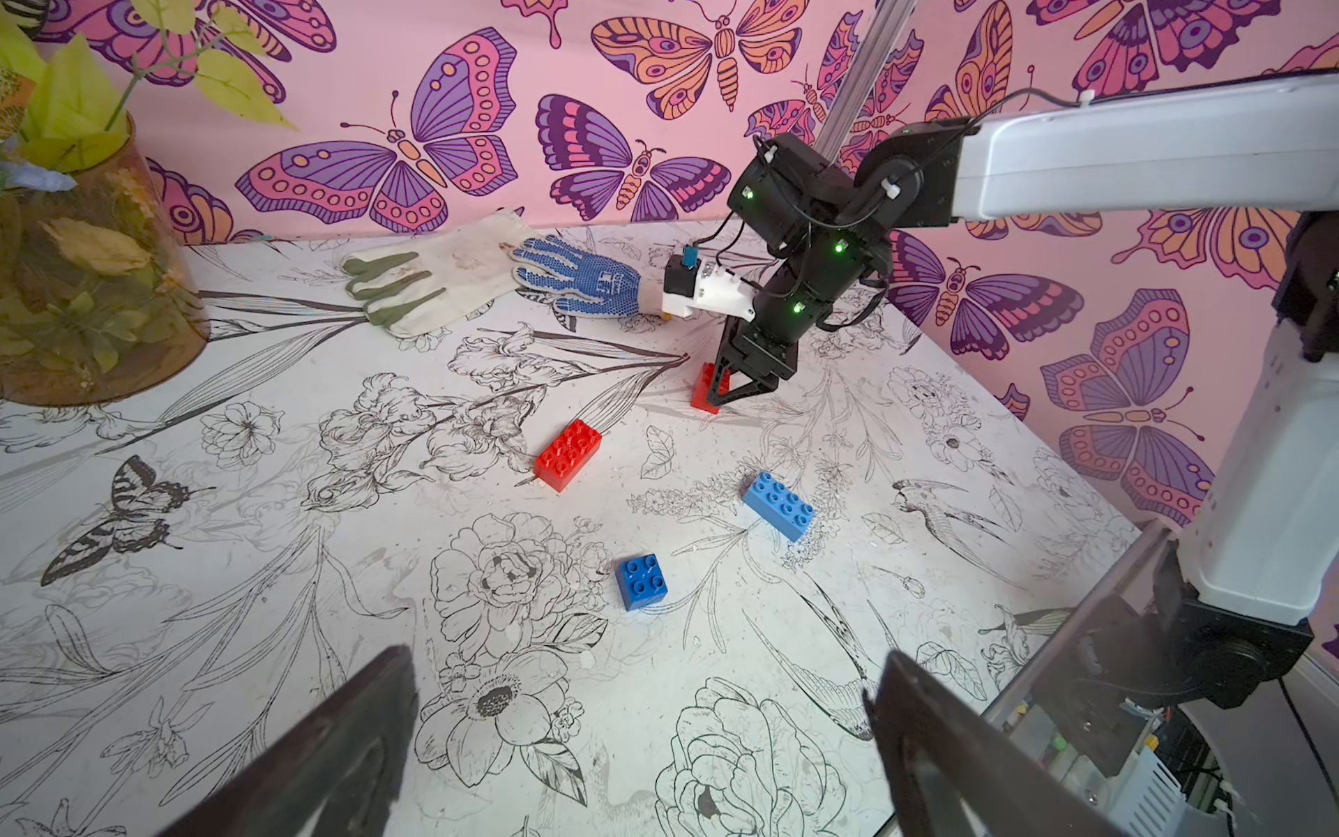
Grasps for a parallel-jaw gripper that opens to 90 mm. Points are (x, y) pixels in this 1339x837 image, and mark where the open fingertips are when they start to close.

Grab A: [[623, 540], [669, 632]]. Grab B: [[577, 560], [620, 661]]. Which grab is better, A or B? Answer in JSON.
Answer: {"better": "A", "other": "misses"}

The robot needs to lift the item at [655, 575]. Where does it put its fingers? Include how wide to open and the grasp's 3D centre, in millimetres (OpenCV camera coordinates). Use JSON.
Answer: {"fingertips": [[609, 594], [670, 576]], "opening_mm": 54, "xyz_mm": [-11, 134, 385]}

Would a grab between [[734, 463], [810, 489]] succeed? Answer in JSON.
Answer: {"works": false, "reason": "misses"}

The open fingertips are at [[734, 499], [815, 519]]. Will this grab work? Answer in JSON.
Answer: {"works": true}

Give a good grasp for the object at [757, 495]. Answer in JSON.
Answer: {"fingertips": [[764, 540], [799, 491]]}

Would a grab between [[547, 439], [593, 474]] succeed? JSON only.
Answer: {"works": true}

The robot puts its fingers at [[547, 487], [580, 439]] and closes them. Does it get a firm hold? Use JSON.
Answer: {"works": false, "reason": "finger_hits_object"}

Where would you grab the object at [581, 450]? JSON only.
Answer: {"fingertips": [[547, 441], [591, 474]]}

